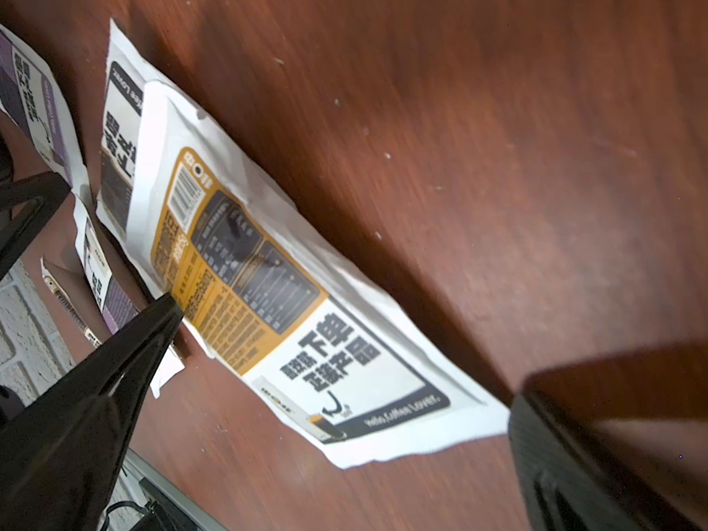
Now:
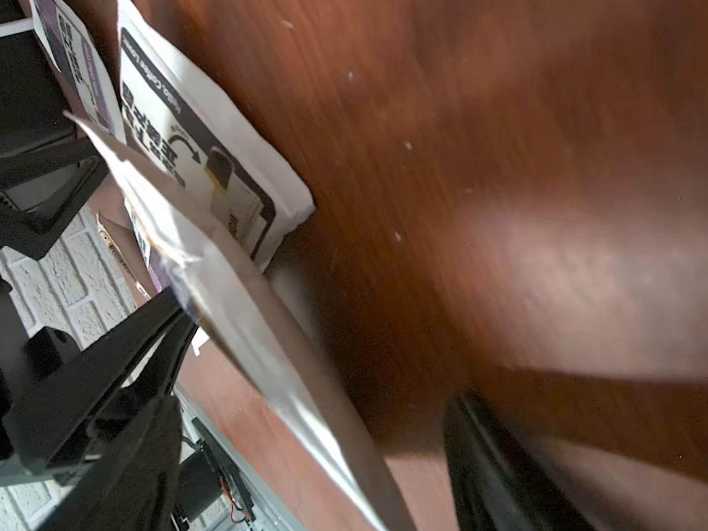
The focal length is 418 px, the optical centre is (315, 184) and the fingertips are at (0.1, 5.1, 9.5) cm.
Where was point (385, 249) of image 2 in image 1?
[366, 247]
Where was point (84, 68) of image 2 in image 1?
[42, 106]
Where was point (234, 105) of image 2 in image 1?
[222, 130]
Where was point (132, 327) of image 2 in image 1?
[100, 360]
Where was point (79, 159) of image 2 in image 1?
[24, 199]
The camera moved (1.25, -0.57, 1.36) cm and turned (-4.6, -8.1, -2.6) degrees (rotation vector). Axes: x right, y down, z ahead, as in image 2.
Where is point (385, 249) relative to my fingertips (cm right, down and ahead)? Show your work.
In image 1: (366, 247)
Lens distortion: small
Corrected for the turn = (366, 247) rotated by (4.6, 8.1, 2.6) degrees = (424, 218)
Disparity in x = 424 - 385 = 39 px
Pixels from centre = 424 - 315 = 109 px
Depth = (focal length * move right - pixels from centre * move ahead) / disparity = (418 * 1.25 - 109 * 1.36) / 39 = (522.5 - 148.24) / 39 = 374.26 / 39 = 9.6 cm
Right of the camera = (x - centre x) * depth / focal length = (385 - 315) * 9.6 / 418 = 1.6 cm
Down from the camera = (y - centre y) * depth / focal length = (249 - 184) * 9.6 / 418 = 1.5 cm
From the fingertips = (right, down, depth) - fingertips = (1.6, 1.5, 9.6) - (0.1, 5.1, 9.5) = (1.5, -3.6, 0.1) cm
Between the fingers? no
